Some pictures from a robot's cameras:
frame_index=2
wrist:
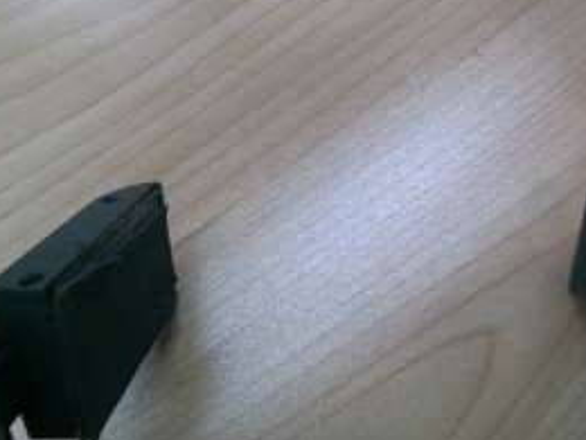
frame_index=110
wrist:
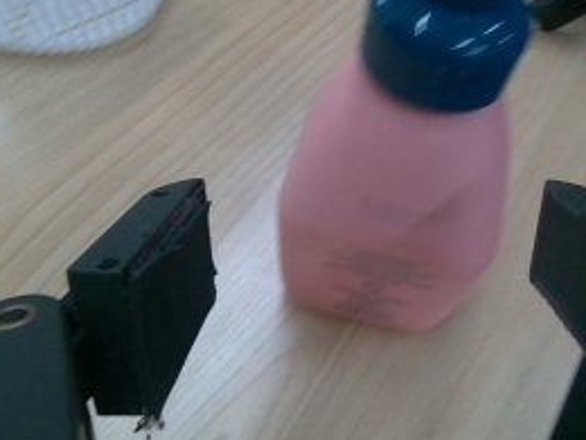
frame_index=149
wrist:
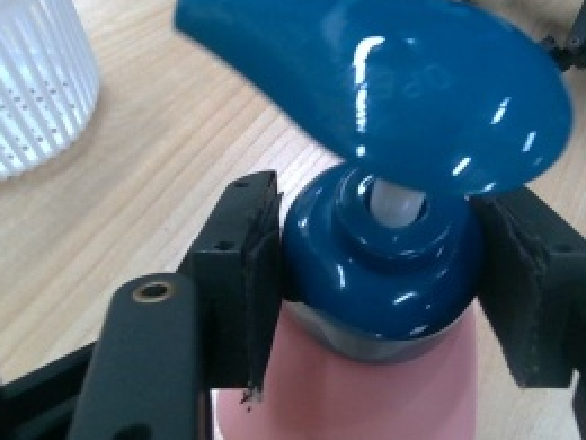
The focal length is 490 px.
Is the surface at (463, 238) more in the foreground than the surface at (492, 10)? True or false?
True
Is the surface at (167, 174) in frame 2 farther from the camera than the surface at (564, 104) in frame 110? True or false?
False
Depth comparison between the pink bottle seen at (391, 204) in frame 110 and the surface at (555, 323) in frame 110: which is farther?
The surface at (555, 323) in frame 110
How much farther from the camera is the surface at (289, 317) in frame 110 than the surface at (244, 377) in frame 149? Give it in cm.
12.0 cm
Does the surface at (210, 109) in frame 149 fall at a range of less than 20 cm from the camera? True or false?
False
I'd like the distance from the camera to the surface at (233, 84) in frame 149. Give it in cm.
29.3 cm
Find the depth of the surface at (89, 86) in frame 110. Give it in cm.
26.4 cm
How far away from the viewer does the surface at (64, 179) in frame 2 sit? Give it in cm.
11.6 cm
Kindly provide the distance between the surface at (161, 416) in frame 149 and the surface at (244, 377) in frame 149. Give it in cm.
3.1 cm
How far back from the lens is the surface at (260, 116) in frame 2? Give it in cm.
12.0 cm
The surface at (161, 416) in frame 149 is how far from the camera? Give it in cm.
5.2 cm
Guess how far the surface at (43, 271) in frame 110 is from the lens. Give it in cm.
21.1 cm
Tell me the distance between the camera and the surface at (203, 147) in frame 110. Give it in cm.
24.5 cm
